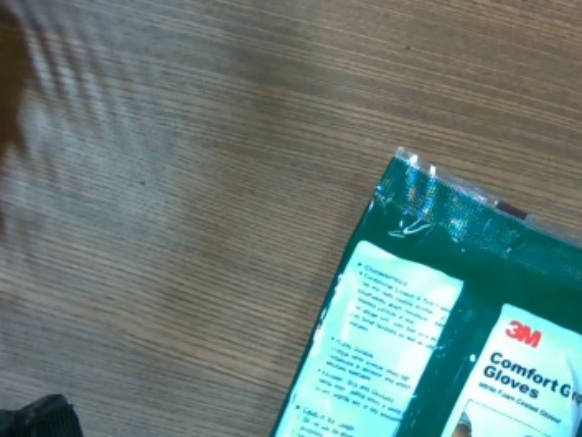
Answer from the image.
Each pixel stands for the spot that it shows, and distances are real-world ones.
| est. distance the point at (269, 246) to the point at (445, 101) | 4 inches. |
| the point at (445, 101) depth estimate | 10 inches. |
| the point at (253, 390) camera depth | 10 inches. |
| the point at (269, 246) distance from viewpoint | 10 inches. |
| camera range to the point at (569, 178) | 10 inches. |
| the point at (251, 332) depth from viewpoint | 10 inches. |
